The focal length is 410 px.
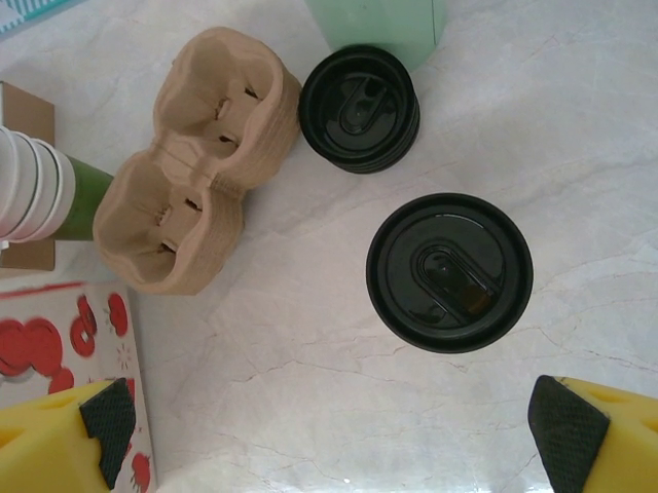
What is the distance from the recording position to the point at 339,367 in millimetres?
348

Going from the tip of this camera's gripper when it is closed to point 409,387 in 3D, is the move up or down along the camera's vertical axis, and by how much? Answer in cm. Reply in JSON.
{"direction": "down", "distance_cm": 7.9}

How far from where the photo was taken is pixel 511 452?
300 millimetres

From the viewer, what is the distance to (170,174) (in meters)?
0.315

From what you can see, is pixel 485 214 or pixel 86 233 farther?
pixel 86 233

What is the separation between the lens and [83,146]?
1.530 feet

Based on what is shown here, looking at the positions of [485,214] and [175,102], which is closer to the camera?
[485,214]

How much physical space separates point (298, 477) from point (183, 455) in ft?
0.391

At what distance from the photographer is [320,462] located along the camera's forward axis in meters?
0.345

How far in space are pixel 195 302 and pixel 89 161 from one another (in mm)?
218

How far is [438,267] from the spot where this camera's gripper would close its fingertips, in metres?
0.138

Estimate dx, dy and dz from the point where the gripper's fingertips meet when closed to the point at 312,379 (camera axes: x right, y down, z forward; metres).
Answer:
(-0.012, 0.081, 0.262)

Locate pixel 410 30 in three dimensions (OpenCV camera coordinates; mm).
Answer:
(66, -165, 304)

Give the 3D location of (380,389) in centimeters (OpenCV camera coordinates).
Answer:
(4.7, 11.8, 33.5)

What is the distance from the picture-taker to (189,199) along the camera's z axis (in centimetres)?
35.3

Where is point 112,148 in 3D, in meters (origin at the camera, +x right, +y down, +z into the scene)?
(-0.239, -0.112, 0.452)

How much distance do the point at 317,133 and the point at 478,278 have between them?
17.6 cm

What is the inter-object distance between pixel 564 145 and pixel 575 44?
0.267 ft

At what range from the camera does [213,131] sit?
351 mm

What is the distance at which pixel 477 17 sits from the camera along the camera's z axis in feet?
1.117

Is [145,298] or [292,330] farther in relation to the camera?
[145,298]

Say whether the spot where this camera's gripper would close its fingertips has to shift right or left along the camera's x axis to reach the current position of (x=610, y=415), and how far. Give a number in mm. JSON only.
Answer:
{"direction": "right", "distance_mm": 48}

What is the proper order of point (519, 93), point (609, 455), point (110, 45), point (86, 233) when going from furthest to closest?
point (110, 45), point (86, 233), point (519, 93), point (609, 455)

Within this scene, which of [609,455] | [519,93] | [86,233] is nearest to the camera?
[609,455]

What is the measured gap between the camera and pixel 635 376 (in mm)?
281

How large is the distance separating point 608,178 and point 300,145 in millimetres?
251

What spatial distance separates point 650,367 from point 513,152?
0.182m
